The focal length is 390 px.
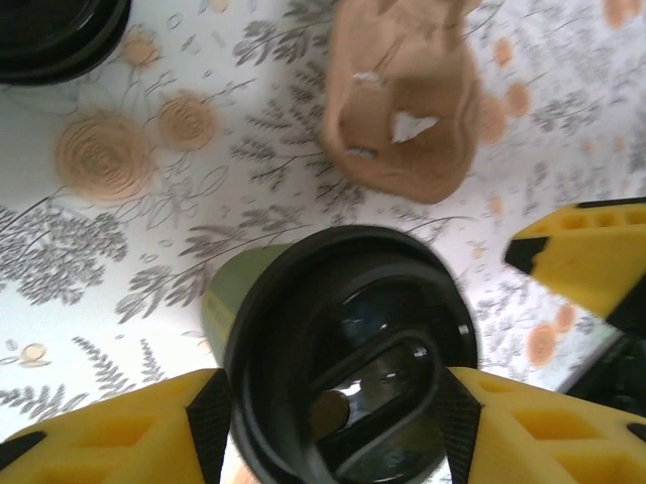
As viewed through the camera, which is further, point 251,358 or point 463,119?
point 463,119

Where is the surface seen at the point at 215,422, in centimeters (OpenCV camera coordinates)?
(-2.4, 3.9, 8.4)

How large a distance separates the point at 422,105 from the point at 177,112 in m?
0.14

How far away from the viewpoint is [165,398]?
2.96 inches

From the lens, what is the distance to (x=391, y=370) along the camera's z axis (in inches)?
4.56

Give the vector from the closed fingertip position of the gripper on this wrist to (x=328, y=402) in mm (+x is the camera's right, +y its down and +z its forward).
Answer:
(-1, 9, 13)

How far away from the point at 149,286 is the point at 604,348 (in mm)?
433

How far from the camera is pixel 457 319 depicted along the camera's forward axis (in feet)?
0.40

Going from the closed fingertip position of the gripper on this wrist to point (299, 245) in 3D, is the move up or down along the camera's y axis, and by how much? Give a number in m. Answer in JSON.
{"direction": "up", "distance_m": 0.034}

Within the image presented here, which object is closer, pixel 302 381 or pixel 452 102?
pixel 302 381

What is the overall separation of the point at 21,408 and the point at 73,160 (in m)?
0.11

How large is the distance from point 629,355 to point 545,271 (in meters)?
0.30

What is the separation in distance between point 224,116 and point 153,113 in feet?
0.11

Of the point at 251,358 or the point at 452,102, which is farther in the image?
the point at 452,102

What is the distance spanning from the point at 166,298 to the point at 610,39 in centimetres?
45.6

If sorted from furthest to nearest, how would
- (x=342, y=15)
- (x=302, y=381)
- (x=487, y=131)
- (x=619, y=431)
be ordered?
(x=487, y=131)
(x=342, y=15)
(x=302, y=381)
(x=619, y=431)

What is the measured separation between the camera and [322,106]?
0.761 ft

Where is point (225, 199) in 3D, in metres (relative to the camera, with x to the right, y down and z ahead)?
(-0.053, -0.023, 0.208)

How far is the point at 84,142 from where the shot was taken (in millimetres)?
176

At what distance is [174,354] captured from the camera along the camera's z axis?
19.9 centimetres

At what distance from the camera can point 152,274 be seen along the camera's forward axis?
19.3cm

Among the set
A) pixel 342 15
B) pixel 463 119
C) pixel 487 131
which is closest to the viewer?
pixel 342 15

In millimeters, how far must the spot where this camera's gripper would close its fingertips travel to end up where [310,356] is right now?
10

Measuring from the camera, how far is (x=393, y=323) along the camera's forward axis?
11.3cm

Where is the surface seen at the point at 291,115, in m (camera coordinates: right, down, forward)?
(-0.020, -0.072, 0.223)

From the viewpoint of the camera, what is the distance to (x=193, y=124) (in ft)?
0.65

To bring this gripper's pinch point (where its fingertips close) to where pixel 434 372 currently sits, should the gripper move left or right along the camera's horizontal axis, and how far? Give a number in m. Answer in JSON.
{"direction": "right", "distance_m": 0.031}
